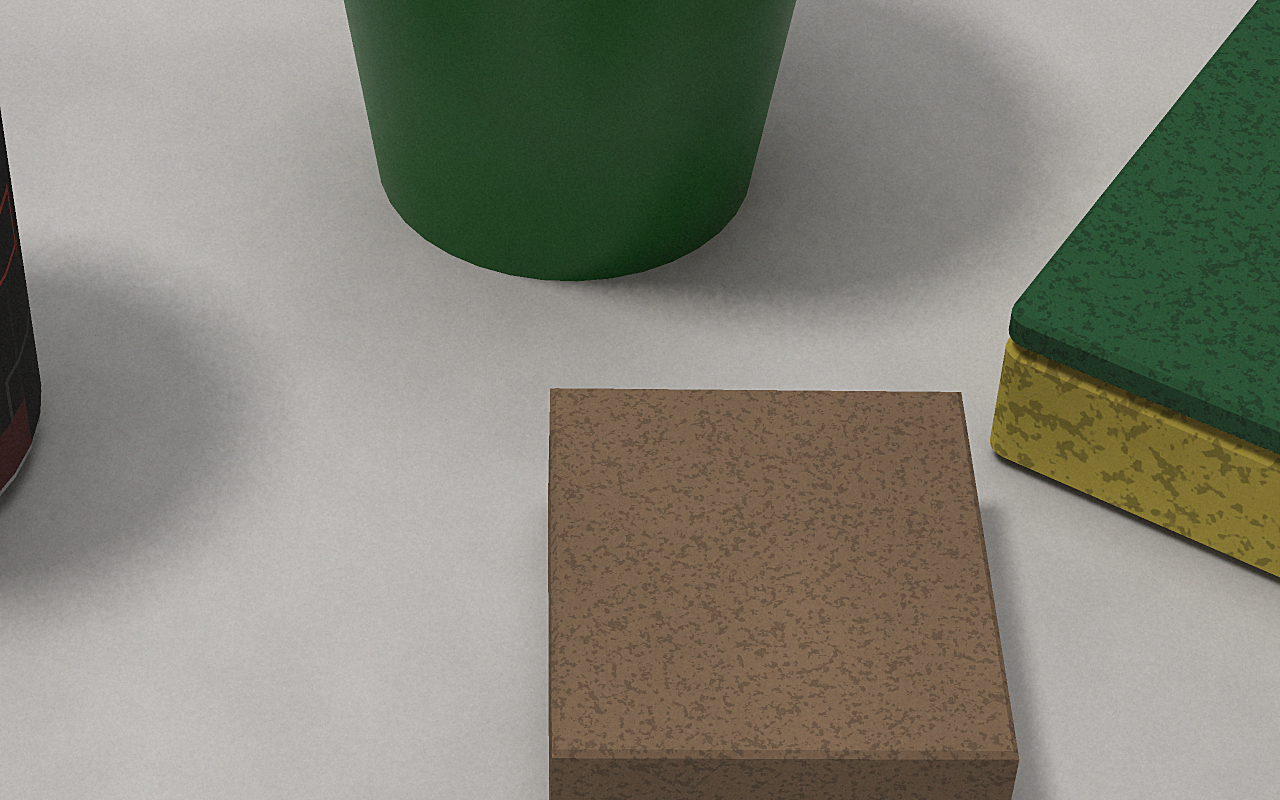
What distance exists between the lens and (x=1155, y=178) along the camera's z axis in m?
0.443

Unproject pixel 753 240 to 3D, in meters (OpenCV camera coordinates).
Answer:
(0.019, -0.027, 0.475)

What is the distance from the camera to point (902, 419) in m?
0.409

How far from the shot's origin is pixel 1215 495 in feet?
1.369

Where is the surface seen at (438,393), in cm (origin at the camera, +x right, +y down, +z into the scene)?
(-3.2, -0.1, 44.5)

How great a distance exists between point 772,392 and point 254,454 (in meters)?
0.082

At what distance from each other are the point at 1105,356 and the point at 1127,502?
2.7 centimetres

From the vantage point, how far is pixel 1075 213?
1.585 feet

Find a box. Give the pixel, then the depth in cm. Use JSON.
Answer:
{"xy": [770, 599], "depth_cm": 38.2}

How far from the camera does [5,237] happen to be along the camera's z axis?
1.318 ft

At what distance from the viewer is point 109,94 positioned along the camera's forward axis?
497mm

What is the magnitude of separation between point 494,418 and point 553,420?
36 millimetres

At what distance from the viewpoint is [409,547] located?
421 millimetres

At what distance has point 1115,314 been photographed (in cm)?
41.9

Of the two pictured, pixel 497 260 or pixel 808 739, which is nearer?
pixel 808 739

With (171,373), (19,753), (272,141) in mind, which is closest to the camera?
(19,753)

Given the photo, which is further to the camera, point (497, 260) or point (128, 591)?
point (497, 260)

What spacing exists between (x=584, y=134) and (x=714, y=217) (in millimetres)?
39
